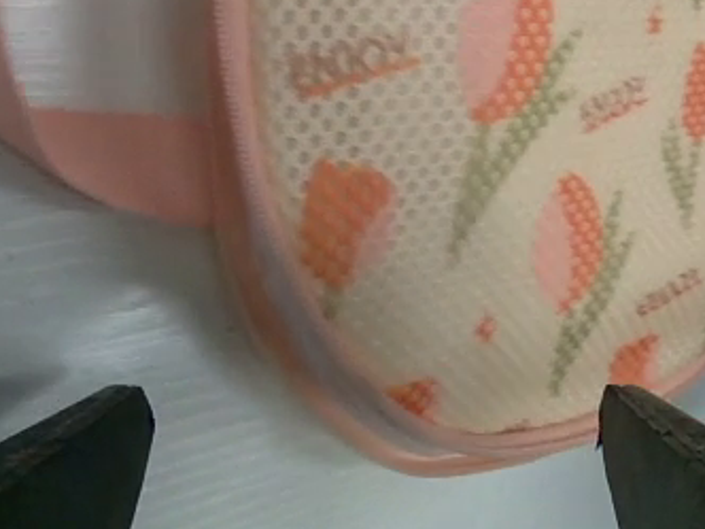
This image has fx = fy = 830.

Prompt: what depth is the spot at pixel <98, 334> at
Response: roughly 0.17 m

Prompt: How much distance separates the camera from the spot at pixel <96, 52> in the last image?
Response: roughly 0.15 m

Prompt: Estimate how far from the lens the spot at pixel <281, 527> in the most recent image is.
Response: roughly 0.21 m

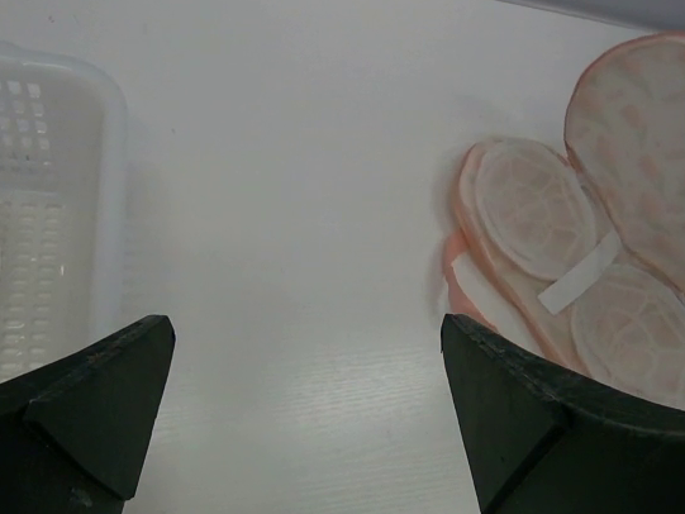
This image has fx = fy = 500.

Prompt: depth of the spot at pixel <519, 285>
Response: roughly 0.44 m

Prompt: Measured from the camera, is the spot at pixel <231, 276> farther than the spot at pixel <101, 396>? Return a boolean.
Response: true

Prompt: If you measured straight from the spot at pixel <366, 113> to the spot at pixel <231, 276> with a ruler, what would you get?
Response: roughly 0.23 m

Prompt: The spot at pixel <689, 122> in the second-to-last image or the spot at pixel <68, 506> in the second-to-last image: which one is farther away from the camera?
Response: the spot at pixel <689, 122> in the second-to-last image

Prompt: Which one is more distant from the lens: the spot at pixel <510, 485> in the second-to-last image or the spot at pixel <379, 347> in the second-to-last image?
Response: the spot at pixel <510, 485> in the second-to-last image

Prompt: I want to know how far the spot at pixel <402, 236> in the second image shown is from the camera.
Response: roughly 0.45 m

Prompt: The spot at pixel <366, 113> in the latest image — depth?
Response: roughly 0.50 m

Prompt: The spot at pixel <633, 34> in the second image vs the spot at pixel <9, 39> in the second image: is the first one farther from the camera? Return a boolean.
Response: true

